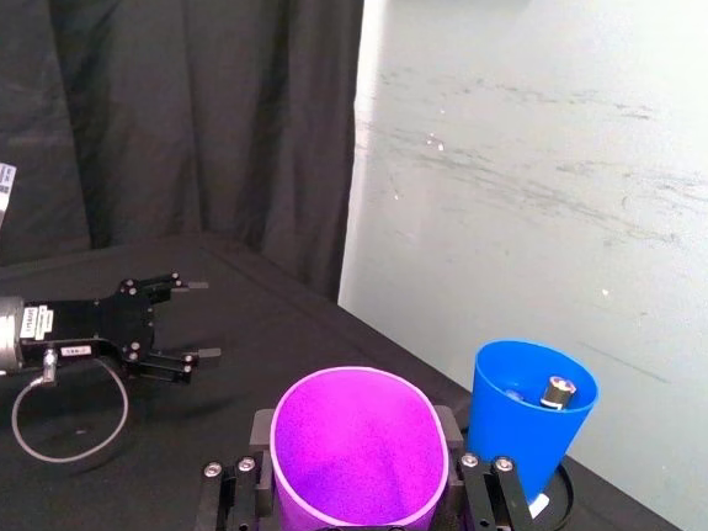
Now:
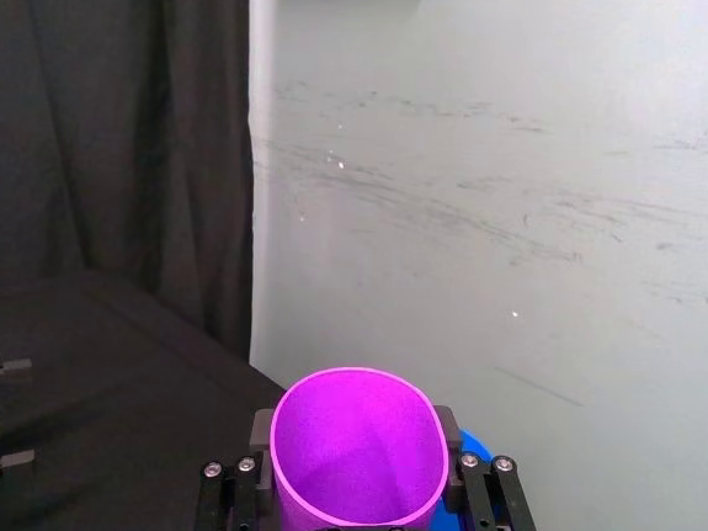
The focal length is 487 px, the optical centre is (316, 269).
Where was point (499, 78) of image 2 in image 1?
[608, 67]
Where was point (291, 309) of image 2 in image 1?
[377, 283]
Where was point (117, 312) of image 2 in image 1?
[236, 268]
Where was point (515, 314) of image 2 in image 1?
[605, 292]
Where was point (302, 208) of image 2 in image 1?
[397, 188]
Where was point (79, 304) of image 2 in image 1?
[203, 260]
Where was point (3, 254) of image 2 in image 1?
[139, 213]
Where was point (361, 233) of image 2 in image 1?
[455, 212]
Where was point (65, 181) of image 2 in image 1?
[194, 152]
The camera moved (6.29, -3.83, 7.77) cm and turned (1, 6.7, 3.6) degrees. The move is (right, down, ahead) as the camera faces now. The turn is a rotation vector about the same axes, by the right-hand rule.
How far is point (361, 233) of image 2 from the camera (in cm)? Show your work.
Match in image 1: (455, 212)
Lens distortion: small
Corrected for the turn = (455, 212) rotated by (-1, -6.7, -3.6) degrees = (392, 215)
Parallax in x = 392 - 361 = 31 px
Pixels from centre = 392 - 316 = 76 px
Depth = (focal length * move right - pixels from centre * move ahead) / parallax = (487 * 6.29 - 76 * 7.77) / 31 = (3063.23 - 590.52) / 31 = 2472.71 / 31 = 79.8 cm
